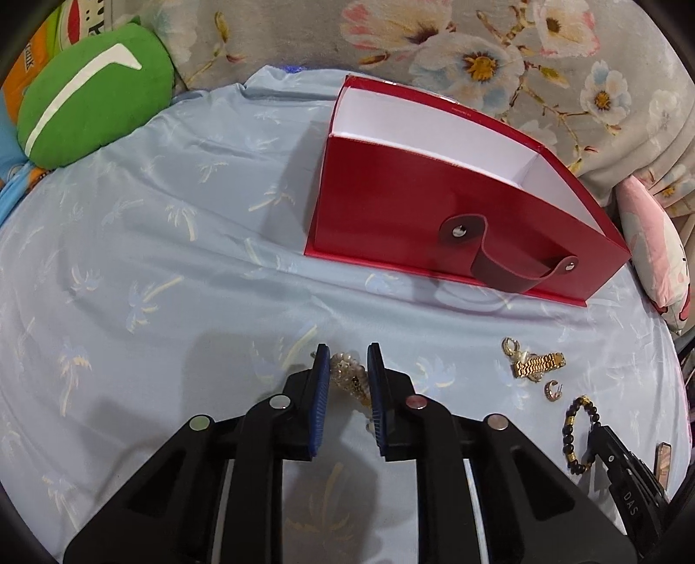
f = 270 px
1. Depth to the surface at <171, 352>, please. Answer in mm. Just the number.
128
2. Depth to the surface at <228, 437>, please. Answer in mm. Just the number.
61
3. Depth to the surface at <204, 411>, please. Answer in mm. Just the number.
114
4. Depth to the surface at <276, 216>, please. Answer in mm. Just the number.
216
